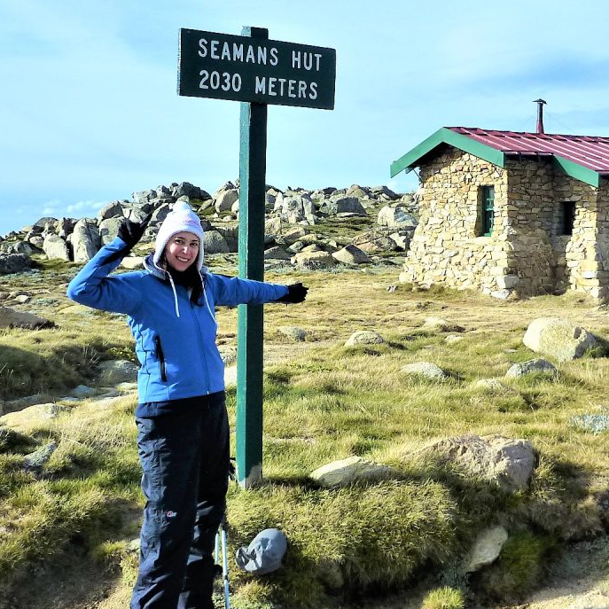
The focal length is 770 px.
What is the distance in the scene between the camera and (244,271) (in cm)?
630

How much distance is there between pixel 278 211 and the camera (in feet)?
170

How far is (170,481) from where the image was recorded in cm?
455

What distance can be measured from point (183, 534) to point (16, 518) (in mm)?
1961

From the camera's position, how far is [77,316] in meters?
20.9

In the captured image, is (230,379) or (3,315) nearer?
(230,379)

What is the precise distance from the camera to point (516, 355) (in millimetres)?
12367

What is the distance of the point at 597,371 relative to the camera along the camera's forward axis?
1073 centimetres

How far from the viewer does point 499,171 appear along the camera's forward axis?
21490 millimetres

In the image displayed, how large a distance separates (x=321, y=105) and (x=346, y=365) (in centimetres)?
574

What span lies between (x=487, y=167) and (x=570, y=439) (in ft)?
50.7

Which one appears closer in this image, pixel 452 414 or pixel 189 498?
pixel 189 498

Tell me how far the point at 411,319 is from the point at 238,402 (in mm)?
12013

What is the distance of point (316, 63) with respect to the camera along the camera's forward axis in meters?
6.36

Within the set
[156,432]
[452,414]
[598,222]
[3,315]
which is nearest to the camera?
[156,432]

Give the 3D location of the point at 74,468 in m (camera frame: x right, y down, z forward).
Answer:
(-1.95, 1.39, 6.84)

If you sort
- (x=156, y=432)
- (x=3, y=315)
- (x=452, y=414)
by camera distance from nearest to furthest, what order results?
(x=156, y=432)
(x=452, y=414)
(x=3, y=315)

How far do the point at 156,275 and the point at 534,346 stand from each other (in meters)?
9.41

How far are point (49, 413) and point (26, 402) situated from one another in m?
2.90

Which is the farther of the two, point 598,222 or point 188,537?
point 598,222

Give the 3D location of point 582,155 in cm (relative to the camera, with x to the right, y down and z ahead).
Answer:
(810, -433, 2192)

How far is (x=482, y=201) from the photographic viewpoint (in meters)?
22.5

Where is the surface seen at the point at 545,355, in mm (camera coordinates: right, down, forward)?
(3853, 806, 12247)
